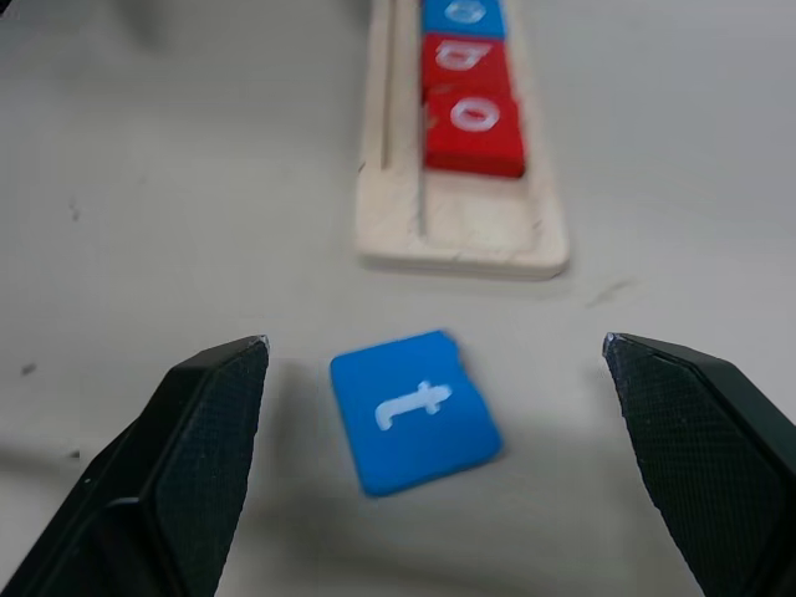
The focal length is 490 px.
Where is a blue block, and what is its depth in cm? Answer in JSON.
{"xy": [418, 422], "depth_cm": 10.2}
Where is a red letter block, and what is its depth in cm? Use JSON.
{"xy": [474, 129], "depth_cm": 14.9}
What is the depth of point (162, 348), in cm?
11.0
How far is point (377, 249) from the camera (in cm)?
12.8
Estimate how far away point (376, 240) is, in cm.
13.0
